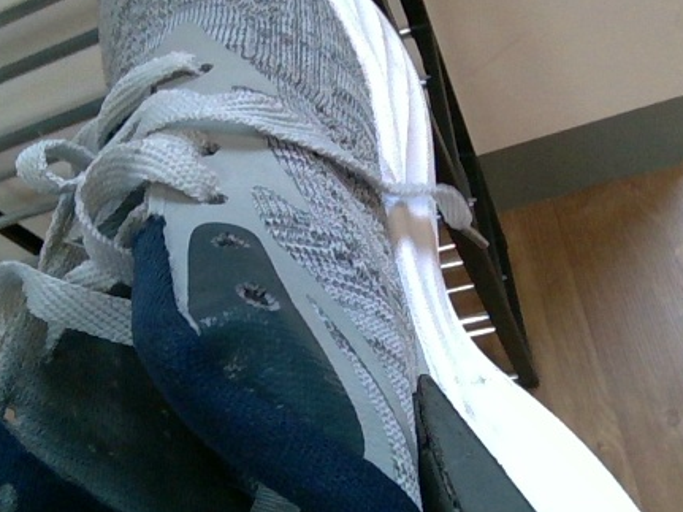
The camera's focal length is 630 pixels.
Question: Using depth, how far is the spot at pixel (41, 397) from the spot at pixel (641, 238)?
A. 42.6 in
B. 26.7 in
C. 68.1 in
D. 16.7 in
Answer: B.

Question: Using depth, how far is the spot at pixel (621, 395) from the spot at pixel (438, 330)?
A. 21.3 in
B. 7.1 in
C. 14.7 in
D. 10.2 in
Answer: A.

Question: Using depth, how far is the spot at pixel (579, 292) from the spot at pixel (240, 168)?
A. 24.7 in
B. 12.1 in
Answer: A.

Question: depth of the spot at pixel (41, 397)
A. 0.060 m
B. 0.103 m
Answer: B.

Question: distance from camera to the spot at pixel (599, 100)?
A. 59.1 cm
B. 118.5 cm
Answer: A.

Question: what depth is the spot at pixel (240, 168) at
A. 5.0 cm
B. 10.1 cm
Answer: B.

